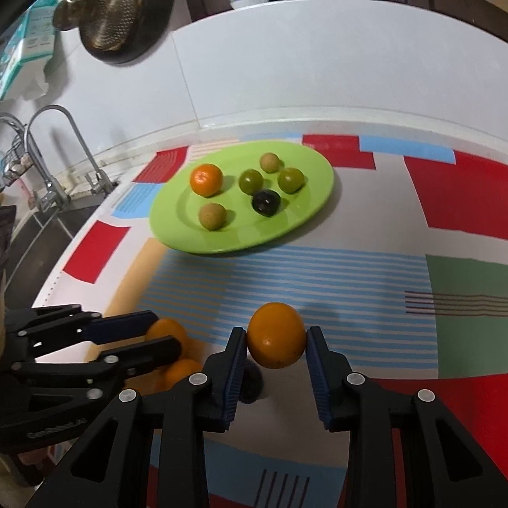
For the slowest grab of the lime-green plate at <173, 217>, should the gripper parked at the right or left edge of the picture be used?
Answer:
right
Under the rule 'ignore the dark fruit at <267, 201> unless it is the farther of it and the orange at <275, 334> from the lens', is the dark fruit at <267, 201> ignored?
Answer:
no
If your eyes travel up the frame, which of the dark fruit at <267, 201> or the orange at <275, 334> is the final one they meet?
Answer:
the dark fruit
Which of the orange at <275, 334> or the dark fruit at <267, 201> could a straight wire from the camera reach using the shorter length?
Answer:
the orange
